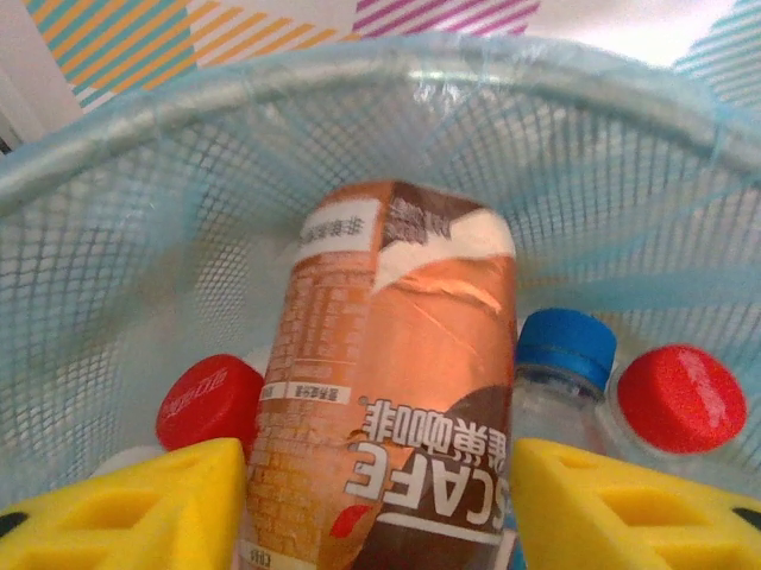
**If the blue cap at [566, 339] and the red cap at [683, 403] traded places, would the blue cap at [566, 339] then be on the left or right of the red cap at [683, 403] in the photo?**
right

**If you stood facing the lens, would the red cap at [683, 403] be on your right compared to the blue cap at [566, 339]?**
no

